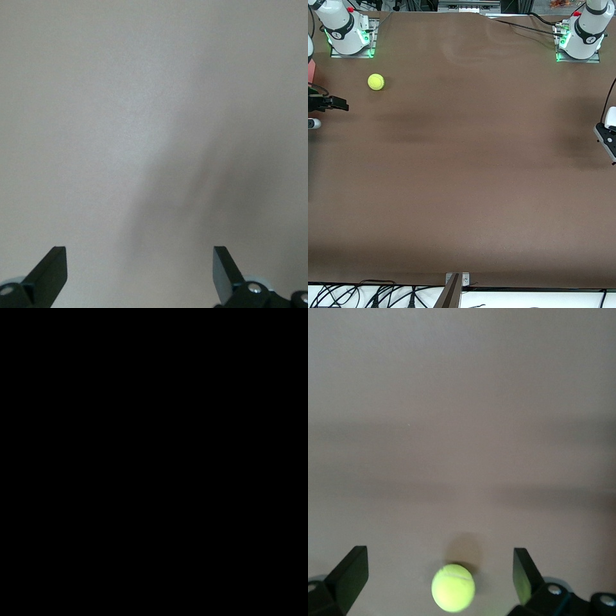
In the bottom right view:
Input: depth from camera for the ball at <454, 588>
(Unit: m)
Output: roughly 0.367 m
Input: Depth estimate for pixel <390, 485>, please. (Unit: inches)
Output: roughly 15.1 in
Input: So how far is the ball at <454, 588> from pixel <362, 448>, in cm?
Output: roughly 25.0 cm
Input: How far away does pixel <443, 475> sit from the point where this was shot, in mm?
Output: roughly 358 mm
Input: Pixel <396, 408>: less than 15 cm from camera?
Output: no
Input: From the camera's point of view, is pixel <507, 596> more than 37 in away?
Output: no
